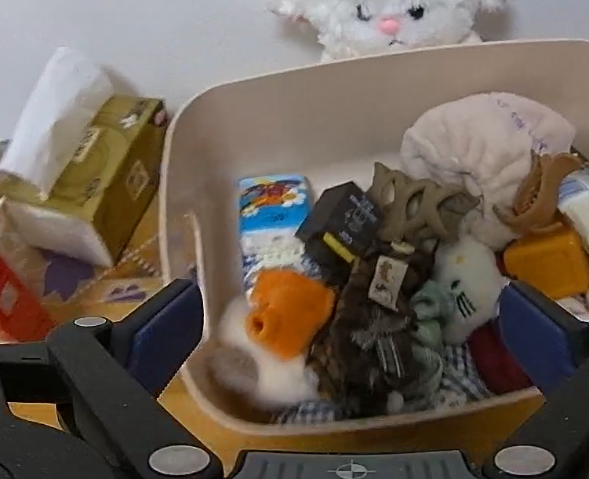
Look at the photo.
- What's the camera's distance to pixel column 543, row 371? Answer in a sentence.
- That's 11.5 cm.
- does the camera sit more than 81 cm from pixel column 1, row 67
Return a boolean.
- False
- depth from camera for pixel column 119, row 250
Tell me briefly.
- Looks like 44.7 cm.
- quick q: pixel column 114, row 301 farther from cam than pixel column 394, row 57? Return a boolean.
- True
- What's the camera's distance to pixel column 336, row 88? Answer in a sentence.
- That's 35.0 cm.
